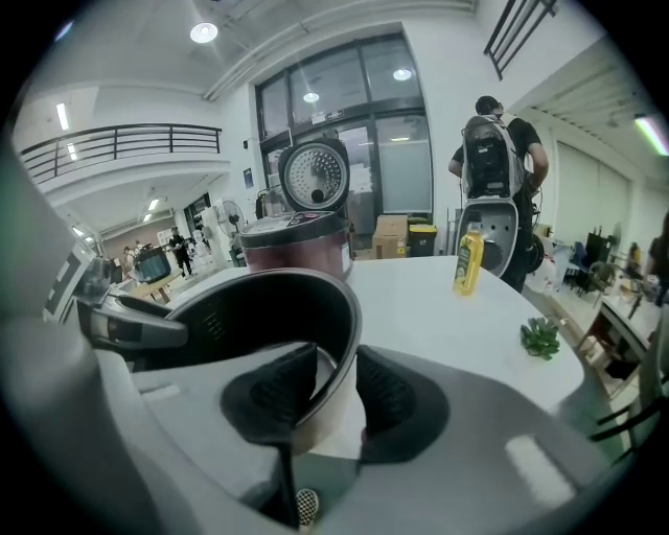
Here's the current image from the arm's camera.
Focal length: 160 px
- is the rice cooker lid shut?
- No, the lid is standing open.
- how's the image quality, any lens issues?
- It's a bright wide-angle fisheye view with curved distortion, dark corners and some softness.
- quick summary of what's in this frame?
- A gripper holds a dark-lined pot over a white table with an open rice cooker, a bottle of yellow liquid and a small green plant, in a large room with people in the background.
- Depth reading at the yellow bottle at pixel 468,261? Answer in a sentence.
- It's 29.6 cm away.
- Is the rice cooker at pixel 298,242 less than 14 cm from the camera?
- No.
